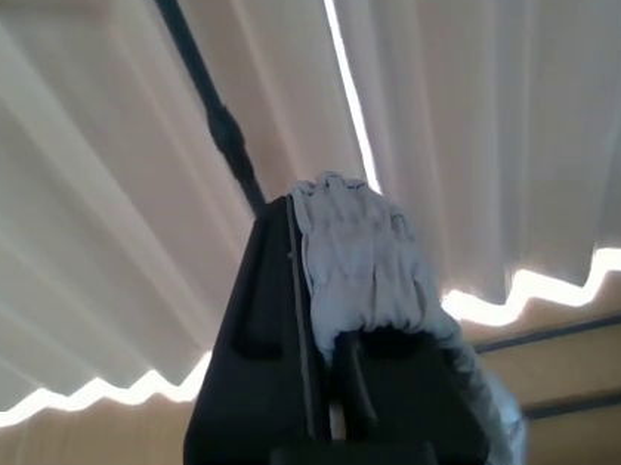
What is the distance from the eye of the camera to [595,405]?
3.306 feet

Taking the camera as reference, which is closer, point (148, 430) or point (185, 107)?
point (185, 107)

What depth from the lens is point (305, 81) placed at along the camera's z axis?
2.341 ft

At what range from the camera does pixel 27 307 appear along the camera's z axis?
100.3 cm

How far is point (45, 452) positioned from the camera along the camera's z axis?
4.060 ft

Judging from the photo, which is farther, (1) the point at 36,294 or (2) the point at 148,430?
(2) the point at 148,430

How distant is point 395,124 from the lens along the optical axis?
0.79 meters

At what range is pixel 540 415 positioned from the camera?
1018mm

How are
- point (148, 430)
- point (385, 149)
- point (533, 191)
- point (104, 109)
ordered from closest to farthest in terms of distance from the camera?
point (104, 109), point (385, 149), point (533, 191), point (148, 430)

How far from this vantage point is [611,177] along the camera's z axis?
93.1cm

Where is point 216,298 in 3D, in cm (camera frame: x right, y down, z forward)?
(-20.8, 14.6, 105.1)

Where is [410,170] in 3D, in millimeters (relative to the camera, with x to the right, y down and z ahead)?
(172, -109, 867)

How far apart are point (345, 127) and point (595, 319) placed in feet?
2.47

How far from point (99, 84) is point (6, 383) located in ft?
3.17

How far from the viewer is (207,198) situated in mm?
860

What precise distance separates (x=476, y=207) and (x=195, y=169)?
52.4 cm

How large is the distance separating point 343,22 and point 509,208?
1.719ft

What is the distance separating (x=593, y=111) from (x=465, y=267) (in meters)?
0.40

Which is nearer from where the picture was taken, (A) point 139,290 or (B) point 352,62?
(B) point 352,62

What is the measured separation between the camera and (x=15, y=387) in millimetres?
1240

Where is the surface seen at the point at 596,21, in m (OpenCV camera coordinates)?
(0.394, -0.293, 0.702)

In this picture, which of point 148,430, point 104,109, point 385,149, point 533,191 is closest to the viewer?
point 104,109

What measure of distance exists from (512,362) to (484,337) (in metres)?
0.08
